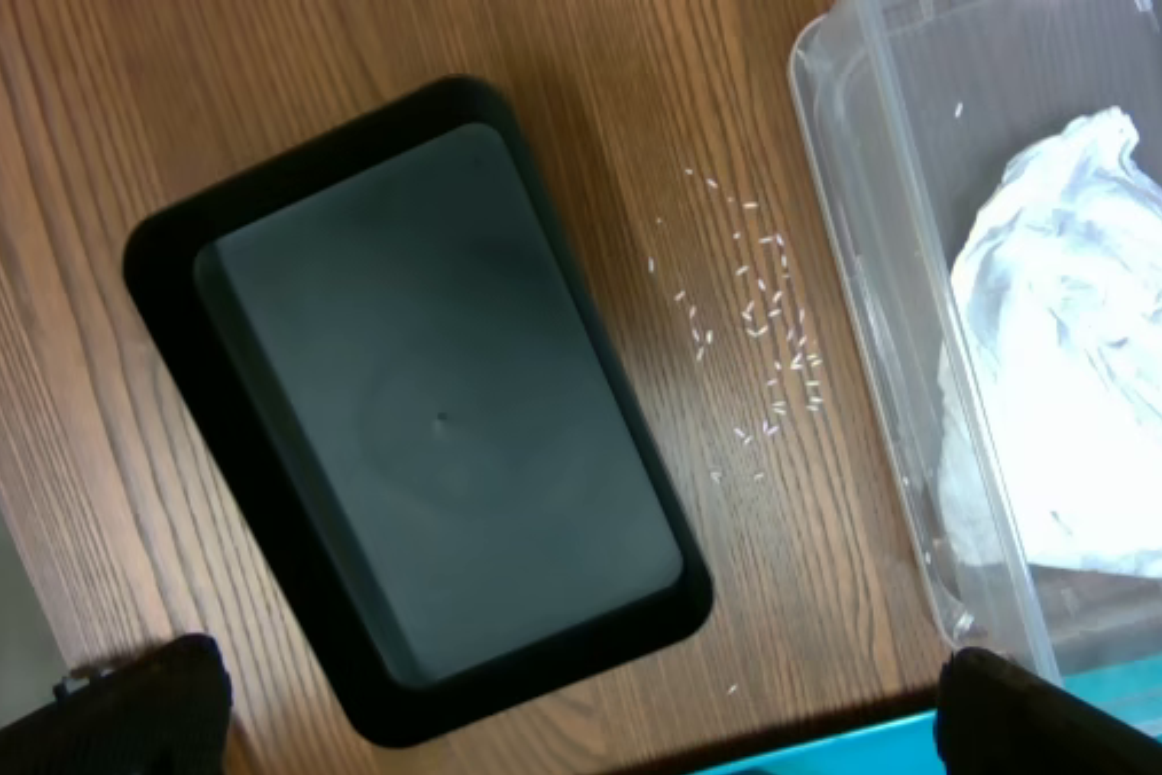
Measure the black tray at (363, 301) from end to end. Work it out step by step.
Actual span ≈ 28.5 cm
Opposite edges: (297, 150), (546, 691)
Span in the image = √((546 - 297)² + (691 - 150)²) = 596 px
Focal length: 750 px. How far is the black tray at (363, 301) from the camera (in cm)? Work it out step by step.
Depth = focal length · actual span / span in the image = 750 · 28.5 / 596 = 35.9 cm
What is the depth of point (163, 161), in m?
0.358
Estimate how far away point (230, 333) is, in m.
0.368
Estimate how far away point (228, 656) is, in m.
0.397
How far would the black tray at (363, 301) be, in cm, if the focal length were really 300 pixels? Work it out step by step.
Depth = focal length · actual span / span in the image = 300 · 28.5 / 596 = 14.3 cm
